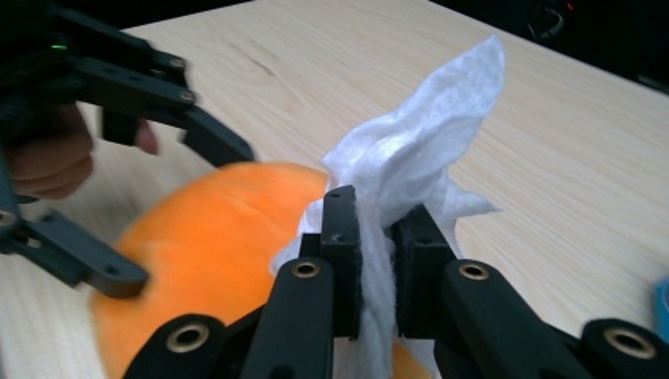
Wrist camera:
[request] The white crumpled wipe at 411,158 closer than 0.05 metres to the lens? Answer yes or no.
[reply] No
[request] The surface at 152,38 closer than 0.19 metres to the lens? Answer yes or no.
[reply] No
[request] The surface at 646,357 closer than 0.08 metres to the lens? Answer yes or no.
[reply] Yes
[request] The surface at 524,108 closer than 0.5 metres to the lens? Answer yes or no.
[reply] Yes
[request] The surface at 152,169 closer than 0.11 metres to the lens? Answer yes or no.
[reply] No
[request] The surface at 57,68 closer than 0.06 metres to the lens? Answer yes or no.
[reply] No
